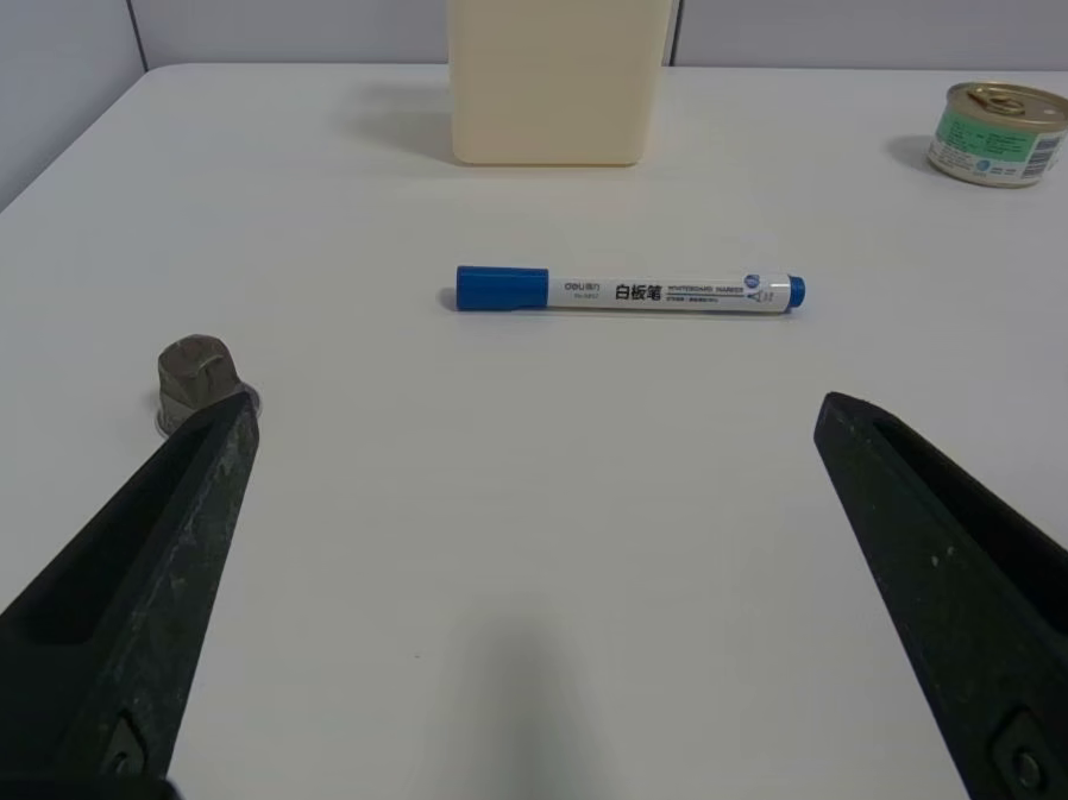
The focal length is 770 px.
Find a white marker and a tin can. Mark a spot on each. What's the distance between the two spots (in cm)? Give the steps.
White marker: pixel (497, 289), depth ≈ 31.8 cm
Tin can: pixel (1004, 123), depth ≈ 40.1 cm
Difference across the image ≈ 29.0 cm
Depth difference = 40.1 - 31.8 = 8.3 cm
Distance = √(difference across the image² + depth difference²) = √(29.0² + 8.3²) = 30.2 cm
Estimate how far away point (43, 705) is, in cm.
6.7
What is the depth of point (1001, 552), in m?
0.089
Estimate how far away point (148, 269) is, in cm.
35.0
